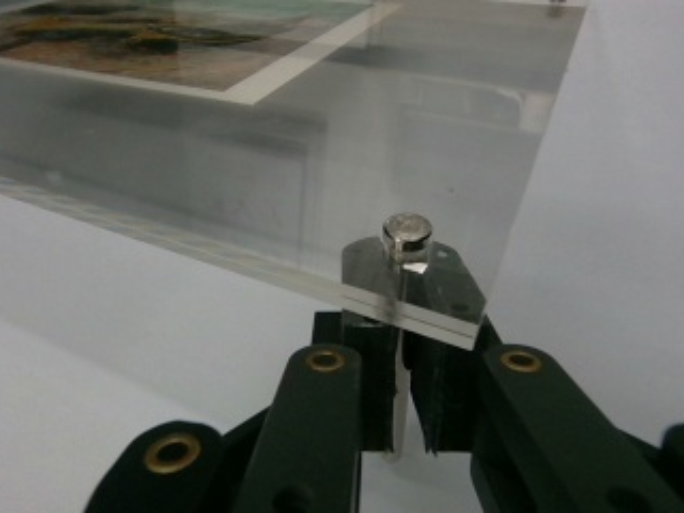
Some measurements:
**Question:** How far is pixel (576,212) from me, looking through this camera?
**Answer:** ~15.5 cm

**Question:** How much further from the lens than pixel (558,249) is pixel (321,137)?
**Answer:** ~3.9 cm

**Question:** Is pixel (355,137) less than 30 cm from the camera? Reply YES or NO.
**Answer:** YES

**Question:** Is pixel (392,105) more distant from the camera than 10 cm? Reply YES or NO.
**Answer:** YES

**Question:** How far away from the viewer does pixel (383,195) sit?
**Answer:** ~16.5 cm

